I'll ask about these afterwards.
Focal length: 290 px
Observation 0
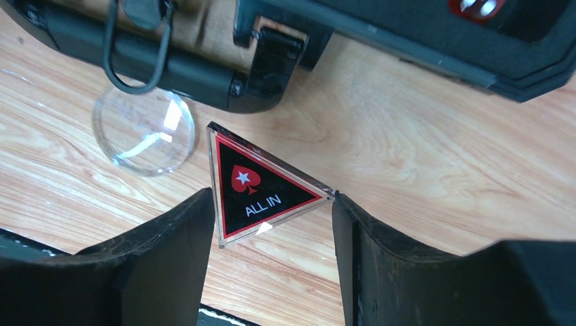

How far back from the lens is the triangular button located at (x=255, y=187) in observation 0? 0.142 m
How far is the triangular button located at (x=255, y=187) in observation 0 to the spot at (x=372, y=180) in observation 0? 0.081 m
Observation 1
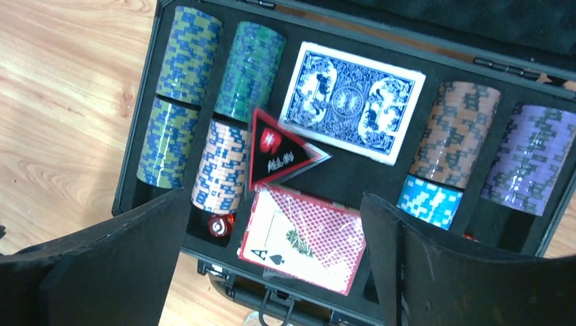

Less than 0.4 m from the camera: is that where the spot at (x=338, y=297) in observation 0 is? yes
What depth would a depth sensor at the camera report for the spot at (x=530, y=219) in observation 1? 0.208 m
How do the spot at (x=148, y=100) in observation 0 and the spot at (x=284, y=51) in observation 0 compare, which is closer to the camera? the spot at (x=284, y=51) in observation 0
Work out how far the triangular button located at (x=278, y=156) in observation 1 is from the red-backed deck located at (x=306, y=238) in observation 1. 0.066 m
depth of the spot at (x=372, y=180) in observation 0 0.183 m
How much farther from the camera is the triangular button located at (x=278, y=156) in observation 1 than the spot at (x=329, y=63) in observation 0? 0.052 m
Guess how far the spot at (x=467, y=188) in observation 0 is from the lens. 0.183 m
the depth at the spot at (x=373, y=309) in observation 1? 0.227 m
